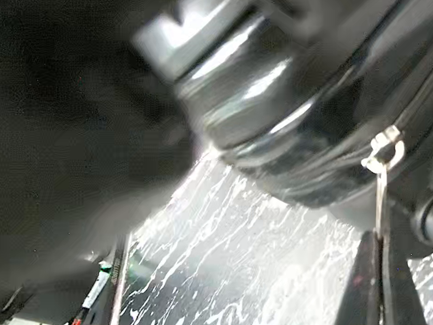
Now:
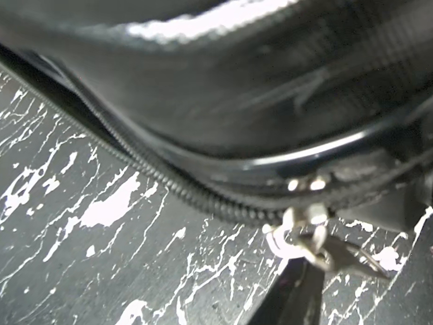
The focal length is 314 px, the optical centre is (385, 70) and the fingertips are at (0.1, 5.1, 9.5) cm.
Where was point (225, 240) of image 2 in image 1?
[351, 229]
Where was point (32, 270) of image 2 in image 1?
[242, 233]
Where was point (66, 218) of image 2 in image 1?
[262, 201]
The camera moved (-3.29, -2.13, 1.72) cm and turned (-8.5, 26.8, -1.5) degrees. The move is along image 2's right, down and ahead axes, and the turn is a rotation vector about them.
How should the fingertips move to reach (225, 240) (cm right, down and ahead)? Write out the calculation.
Match in image 1: (351, 229)
Lens distortion: small
With the camera's turn undone = (351, 229) rotated by (8.5, -26.8, 1.5) degrees = (185, 193)
Disparity in y = 193 - 240 = -47 px
Pixels from centre = 193 - 70 = 123 px
Depth = (focal length · move down - pixels from centre · move ahead) / disparity = (314 · (-2.13) - 123 · 1.72) / (-47) = (-668.82 - 211.56) / (-47) = -880.38 / (-47) = 18.7 cm
Right of the camera ≈ -9.5 cm
Down from the camera ≈ 9.5 cm
Offset = (right, down, depth) - fingertips = (-9.5, 9.5, 18.7) - (0.1, 5.1, 9.5) = (-9.6, 4.4, 9.2) cm
Between the fingers? no
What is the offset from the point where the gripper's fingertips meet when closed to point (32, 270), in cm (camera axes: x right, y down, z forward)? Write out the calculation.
Match in image 1: (242, 233)
Lens distortion: small
With the camera's turn undone = (242, 233) rotated by (8.5, -26.8, 1.5) degrees = (13, 225)
Disparity in y = 225 - 270 = -45 px
Pixels from centre = 225 - 70 = 155 px
Depth = (focal length · move down - pixels from centre · move ahead) / disparity = (314 · (-2.13) - 155 · 1.72) / (-45) = (-668.82 - 266.6) / (-45) = -935.42 / (-45) = 20.8 cm
Right of the camera ≈ -23.5 cm
Down from the camera ≈ 12.5 cm
Offset = (right, down, depth) - fingertips = (-23.5, 12.5, 20.8) - (0.1, 5.1, 9.5) = (-23.6, 7.4, 11.3) cm
Between the fingers? no
